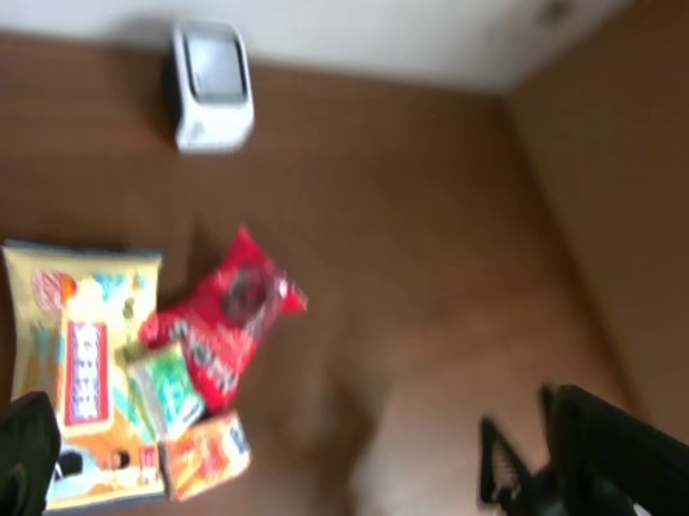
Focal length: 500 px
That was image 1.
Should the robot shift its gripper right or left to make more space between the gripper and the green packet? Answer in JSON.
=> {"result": "right"}
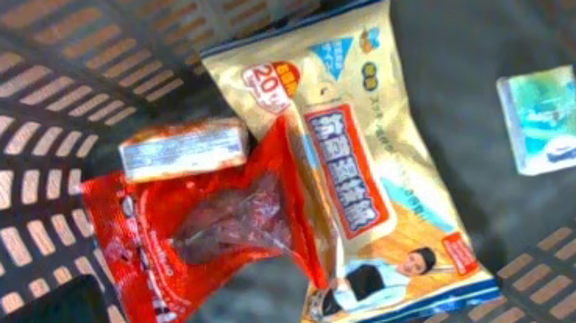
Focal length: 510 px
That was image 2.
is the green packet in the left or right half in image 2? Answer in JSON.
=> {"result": "right"}
